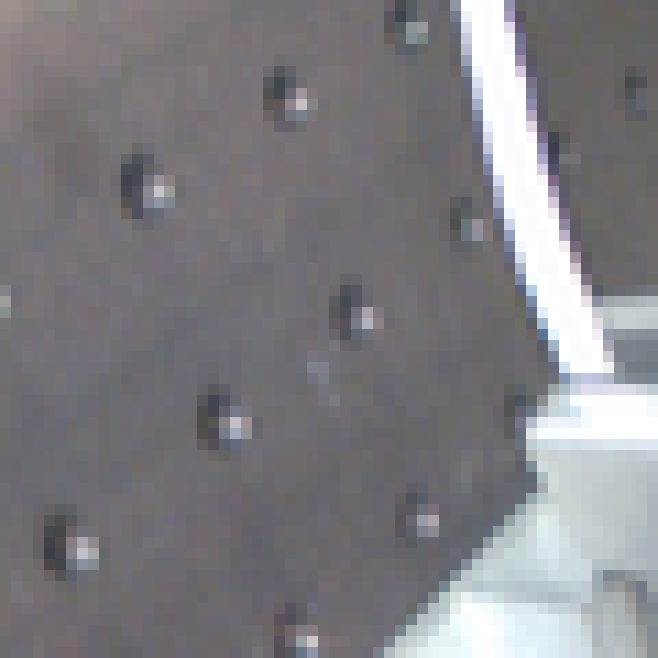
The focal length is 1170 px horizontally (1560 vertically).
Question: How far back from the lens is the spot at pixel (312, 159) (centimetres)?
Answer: 15.9 centimetres

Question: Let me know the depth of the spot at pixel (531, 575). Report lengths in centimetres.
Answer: 16.2 centimetres

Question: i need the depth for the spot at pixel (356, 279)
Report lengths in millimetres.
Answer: 162 millimetres

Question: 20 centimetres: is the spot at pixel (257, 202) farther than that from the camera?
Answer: no

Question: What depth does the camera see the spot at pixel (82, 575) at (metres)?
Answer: 0.135 metres

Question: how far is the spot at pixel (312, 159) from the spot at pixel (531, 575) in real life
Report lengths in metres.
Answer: 0.054 metres

